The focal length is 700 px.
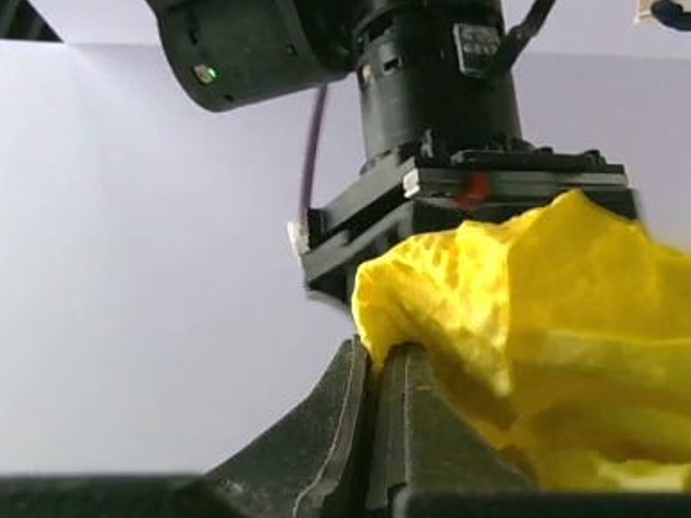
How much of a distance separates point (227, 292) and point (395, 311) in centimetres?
67.5

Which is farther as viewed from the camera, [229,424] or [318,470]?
[229,424]

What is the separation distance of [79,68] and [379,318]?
0.899 m

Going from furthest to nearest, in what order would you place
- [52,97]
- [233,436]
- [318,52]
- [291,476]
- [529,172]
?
1. [52,97]
2. [233,436]
3. [318,52]
4. [529,172]
5. [291,476]

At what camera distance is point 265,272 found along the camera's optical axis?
31.66 inches

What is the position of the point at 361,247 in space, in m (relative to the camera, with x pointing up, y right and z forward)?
(0.004, 0.006, 0.240)

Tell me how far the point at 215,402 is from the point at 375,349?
653mm

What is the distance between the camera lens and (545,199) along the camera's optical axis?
0.680 ft

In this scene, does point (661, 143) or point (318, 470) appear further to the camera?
point (661, 143)

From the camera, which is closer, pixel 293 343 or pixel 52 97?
pixel 293 343

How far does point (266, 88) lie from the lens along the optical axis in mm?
282

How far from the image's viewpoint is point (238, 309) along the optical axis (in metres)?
0.791

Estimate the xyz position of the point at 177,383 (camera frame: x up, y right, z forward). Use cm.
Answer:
(-13.3, -17.8, 76.7)

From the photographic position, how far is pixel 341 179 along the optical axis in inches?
32.74

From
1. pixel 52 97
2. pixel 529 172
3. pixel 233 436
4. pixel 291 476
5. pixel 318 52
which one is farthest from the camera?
pixel 52 97

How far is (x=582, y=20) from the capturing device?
818 mm

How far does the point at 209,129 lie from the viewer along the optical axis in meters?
0.879

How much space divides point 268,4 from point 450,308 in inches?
6.64

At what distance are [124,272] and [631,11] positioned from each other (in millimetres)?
659

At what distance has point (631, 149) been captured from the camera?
0.808m

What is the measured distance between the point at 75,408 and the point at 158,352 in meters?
0.101

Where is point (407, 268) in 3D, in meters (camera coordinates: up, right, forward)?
(-0.002, 0.013, 0.141)

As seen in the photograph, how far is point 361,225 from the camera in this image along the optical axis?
0.810 ft
